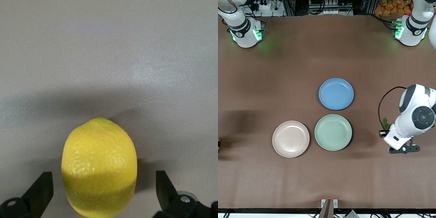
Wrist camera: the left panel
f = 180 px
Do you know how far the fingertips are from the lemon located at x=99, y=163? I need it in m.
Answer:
Around 0.045 m, I'd say.
